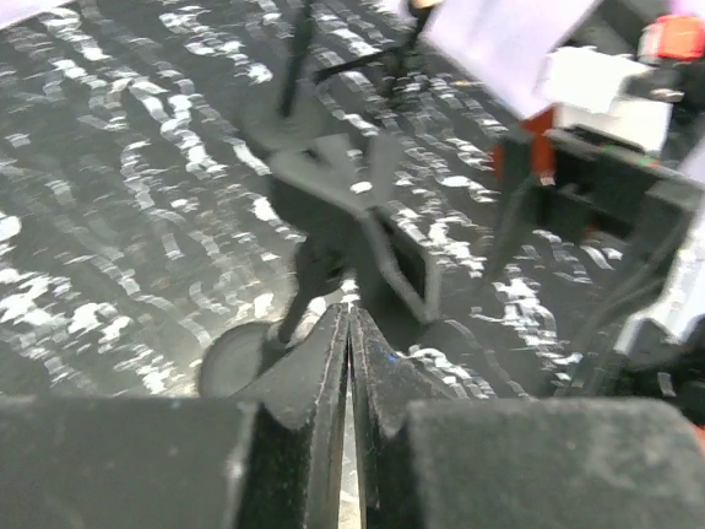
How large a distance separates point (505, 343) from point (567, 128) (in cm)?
27.2

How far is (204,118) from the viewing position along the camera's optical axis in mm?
530

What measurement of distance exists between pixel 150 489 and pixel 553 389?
0.537m

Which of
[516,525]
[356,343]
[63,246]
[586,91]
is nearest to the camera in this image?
[516,525]

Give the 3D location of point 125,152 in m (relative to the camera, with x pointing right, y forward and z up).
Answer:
(-0.231, 0.486, 0.114)

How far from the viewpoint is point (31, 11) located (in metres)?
0.525

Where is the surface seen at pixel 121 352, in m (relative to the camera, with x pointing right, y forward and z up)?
(-0.196, 0.407, -0.075)

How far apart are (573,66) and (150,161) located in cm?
40.4

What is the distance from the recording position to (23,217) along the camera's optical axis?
432mm

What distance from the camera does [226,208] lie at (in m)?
0.490

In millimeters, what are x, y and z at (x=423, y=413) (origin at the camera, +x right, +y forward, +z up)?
(5, 34, -10)

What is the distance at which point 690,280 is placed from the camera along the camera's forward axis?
0.629 meters

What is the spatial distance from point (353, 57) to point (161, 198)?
0.326 m

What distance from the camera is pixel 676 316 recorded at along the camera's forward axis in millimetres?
595

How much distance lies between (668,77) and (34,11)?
0.621m

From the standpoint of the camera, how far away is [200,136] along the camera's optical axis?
0.518m

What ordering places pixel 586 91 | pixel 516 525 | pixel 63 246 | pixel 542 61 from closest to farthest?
pixel 516 525
pixel 586 91
pixel 63 246
pixel 542 61

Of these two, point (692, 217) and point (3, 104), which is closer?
point (692, 217)

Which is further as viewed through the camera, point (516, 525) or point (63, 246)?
point (63, 246)

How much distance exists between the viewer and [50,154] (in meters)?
0.464

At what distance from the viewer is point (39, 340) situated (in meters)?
0.394

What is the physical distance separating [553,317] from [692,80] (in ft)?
1.025

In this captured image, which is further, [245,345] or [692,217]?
[245,345]
